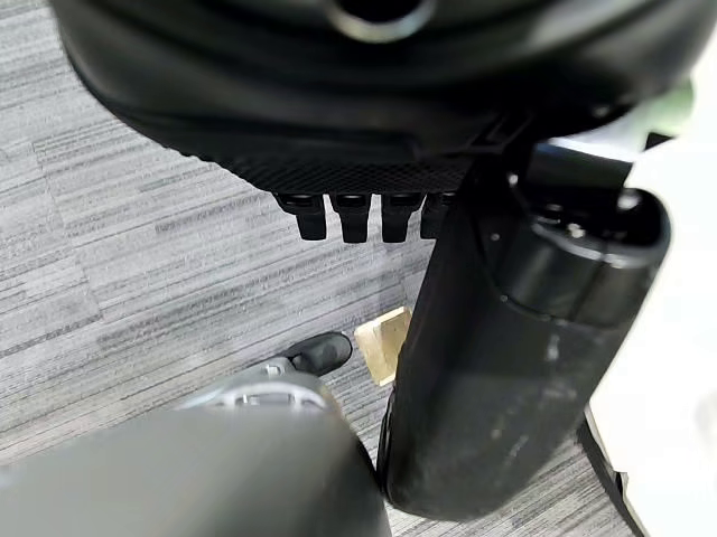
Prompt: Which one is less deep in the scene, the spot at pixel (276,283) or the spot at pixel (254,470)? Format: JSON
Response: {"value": "spot at pixel (254,470)"}

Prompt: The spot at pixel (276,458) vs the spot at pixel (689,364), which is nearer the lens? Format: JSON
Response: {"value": "spot at pixel (276,458)"}

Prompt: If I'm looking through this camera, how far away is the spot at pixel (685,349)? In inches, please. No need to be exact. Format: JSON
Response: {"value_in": 12}

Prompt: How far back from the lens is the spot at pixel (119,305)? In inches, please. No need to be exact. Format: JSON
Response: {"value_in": 22}

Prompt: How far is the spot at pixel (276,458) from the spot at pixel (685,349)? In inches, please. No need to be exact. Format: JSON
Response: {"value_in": 14}

